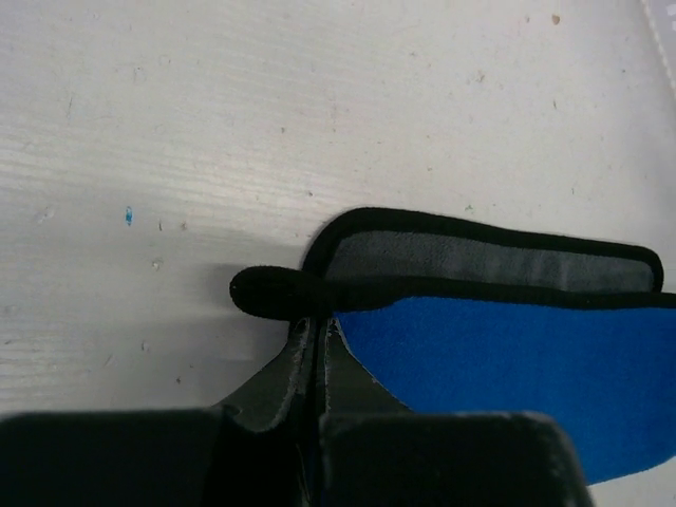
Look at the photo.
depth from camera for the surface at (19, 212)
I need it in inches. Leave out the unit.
5.1
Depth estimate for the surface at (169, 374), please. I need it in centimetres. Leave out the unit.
15.5
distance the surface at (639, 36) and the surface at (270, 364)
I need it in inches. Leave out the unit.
12.8
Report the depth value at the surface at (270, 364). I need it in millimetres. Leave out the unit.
100
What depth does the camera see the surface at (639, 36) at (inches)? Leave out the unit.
10.7
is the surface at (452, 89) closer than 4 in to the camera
No.
